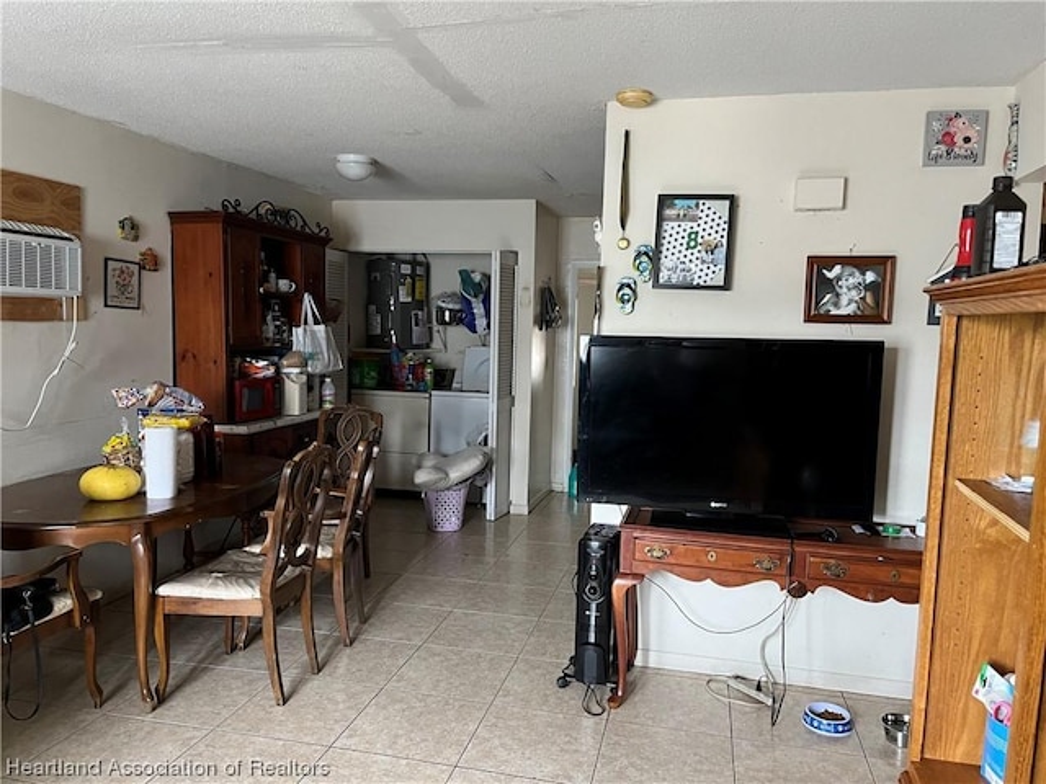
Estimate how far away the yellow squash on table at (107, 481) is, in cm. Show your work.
Opposite edges: (78, 482), (142, 482)
True size ≈ 23.7 cm
Size in the image = 142 − 78 = 64 px
Focal length ≈ 740 px
Distance from the camera = focal length × true size ÷ size in the image = 740 × 23.7 ÷ 64 = 274.0 cm
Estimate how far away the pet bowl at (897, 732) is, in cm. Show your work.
Opposite edges: (898, 712), (898, 748)
True size ≈ 12.5 cm
Size in the image = 748 − 712 = 36 px
Distance from the camera = focal length × true size ÷ size in the image = 740 × 12.5 ÷ 36 = 256.9 cm
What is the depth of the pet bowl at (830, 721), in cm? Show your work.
Opposite edges: (802, 715), (853, 723)
True size ≈ 18.4 cm
Size in the image = √((853 − 802)² + (723 − 715)²) = 52 px
Distance from the camera = focal length × true size ÷ size in the image = 740 × 18.4 ÷ 52 = 261.8 cm
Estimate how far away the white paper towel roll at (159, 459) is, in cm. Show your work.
Opposite edges: (160, 426), (159, 500)
True size ≈ 27.7 cm
Size in the image = √((160 − 159)² + (500 − 426)²) = 74 px
Distance from the camera = focal length × true size ÷ size in the image = 740 × 27.7 ÷ 74 = 277.0 cm
